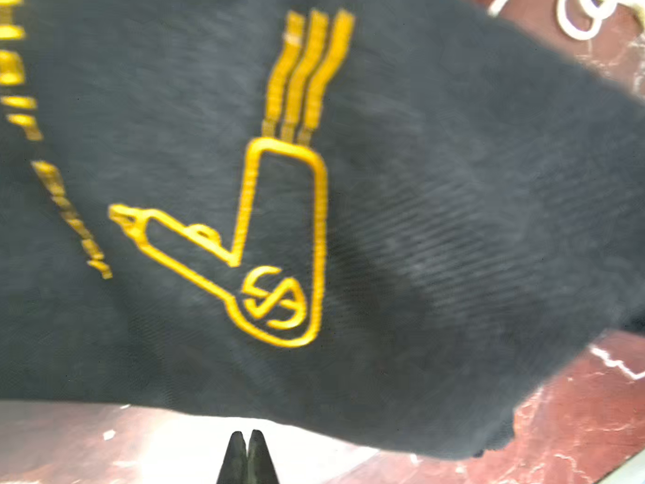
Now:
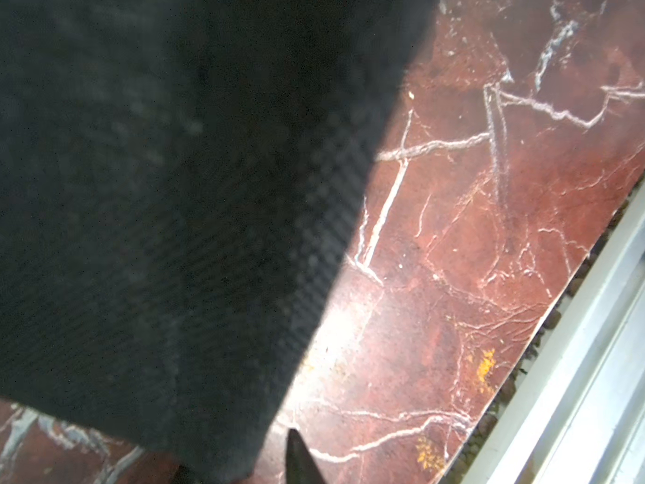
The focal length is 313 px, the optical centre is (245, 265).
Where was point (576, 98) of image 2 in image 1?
[634, 352]
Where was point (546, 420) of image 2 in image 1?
out of view
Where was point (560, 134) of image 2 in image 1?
[606, 379]
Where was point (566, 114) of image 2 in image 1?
[619, 364]
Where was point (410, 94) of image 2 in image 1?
hidden
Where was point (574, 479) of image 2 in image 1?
out of view
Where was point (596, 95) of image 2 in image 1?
out of view
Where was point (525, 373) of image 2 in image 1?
out of view
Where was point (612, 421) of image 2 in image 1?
out of view
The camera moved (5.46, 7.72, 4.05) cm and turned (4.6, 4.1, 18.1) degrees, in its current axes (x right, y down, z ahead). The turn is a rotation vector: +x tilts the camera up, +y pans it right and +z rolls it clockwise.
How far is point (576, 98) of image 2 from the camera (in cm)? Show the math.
Same point in image 1: (634, 352)
Lens distortion: small, but non-square pixels can throw off triangulation
Depth ~ 17.3 cm
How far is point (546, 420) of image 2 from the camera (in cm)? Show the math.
Same point in image 1: out of view, so can't triangulate
Depth ~ 14.1 cm
